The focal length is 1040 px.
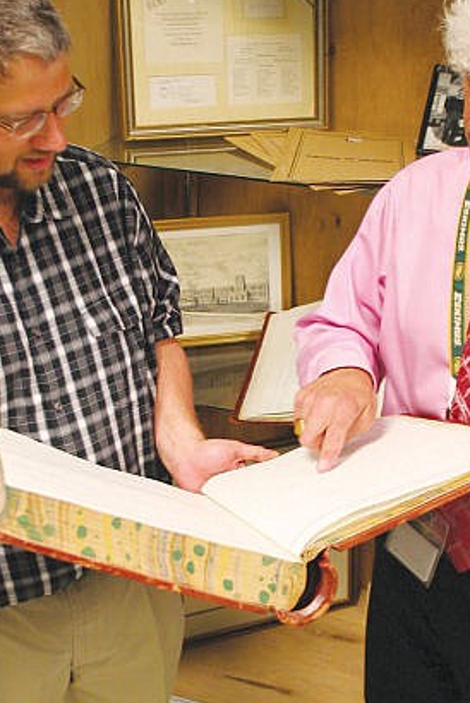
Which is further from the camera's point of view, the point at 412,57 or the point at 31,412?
the point at 412,57

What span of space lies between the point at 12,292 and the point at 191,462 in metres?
0.34

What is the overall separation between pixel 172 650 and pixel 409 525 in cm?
54

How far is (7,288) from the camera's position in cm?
135

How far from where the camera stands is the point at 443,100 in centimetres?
193

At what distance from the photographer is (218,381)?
2.18 meters

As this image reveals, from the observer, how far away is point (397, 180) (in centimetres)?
143

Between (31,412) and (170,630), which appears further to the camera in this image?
(170,630)

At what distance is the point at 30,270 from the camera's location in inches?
54.7

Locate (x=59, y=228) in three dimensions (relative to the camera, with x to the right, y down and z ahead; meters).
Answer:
(-0.24, -0.17, 1.44)

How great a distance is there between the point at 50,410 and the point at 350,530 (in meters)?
0.47

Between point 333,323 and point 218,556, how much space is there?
490 millimetres

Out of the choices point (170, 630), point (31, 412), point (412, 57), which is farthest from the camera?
point (412, 57)

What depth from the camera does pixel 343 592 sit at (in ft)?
7.73

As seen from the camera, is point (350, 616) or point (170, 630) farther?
point (350, 616)

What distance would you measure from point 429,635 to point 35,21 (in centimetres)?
100

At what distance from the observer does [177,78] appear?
6.65ft

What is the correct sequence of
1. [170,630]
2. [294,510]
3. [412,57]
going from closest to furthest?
[294,510], [170,630], [412,57]

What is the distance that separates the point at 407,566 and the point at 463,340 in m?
0.35

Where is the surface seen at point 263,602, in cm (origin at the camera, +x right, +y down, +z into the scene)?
(3, 27, 110)

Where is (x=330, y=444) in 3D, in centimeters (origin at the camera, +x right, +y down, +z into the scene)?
(12, 11, 125)

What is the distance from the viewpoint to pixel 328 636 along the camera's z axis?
231cm

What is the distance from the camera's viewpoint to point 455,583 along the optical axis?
55.7 inches
